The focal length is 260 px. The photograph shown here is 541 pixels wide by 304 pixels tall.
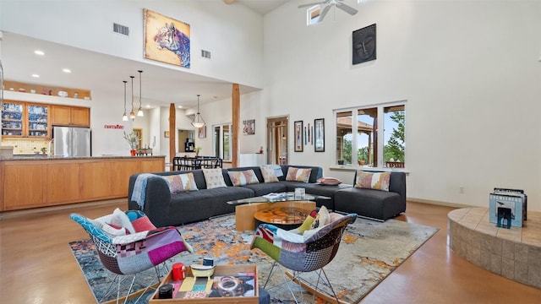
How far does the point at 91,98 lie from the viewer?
819 centimetres

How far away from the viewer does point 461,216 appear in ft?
10.4

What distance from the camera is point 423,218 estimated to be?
4.35 metres

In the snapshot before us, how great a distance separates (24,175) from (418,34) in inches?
328

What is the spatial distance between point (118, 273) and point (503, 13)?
22.4 ft

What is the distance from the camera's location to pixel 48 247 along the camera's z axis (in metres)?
3.09

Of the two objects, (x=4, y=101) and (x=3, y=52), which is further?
(x=4, y=101)

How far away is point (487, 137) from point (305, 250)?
4.99 m

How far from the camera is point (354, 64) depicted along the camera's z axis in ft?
21.7

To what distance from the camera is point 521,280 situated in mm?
2258

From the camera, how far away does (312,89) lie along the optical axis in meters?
7.54

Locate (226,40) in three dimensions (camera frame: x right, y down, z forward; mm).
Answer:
(-1298, -3314, 7660)

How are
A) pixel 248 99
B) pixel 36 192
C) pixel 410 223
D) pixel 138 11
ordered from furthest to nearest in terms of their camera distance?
pixel 248 99, pixel 138 11, pixel 36 192, pixel 410 223

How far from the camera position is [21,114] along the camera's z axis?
24.6 ft

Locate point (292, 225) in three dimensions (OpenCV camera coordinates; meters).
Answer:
(0.26, 0.91, 3.15)

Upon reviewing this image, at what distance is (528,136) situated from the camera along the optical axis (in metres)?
4.41

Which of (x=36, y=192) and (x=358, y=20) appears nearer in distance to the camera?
(x=36, y=192)

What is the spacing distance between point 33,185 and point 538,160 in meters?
8.92

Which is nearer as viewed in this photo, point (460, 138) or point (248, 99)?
point (460, 138)

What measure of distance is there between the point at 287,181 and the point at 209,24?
4963mm

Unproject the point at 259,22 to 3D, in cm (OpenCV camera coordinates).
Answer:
(-36, -448, 887)

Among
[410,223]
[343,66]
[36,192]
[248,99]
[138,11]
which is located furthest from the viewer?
[248,99]

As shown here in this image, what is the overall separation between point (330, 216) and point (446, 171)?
14.7 ft
